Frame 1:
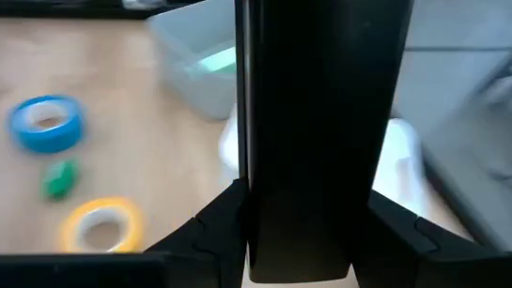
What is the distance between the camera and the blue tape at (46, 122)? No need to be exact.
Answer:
326 mm from the camera.
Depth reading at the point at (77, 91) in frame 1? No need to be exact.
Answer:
Approximately 376 mm.
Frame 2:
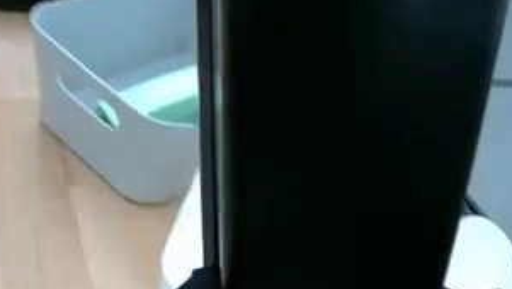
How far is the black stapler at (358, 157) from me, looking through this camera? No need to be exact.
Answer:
Approximately 67 mm.
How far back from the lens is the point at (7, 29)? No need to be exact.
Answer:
The camera is 475 mm from the point at (7, 29).
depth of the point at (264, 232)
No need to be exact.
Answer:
Maybe 70 mm.
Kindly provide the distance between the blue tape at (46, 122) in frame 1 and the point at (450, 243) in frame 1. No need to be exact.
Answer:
Looks like 375 mm.
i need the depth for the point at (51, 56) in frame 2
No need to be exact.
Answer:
It's about 347 mm away.
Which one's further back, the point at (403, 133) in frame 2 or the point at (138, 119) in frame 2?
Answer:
The point at (138, 119) in frame 2, it's more distant.
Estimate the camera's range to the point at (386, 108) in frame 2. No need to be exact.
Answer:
65 mm or so.
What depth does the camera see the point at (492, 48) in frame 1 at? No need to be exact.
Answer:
That's 2992 mm.
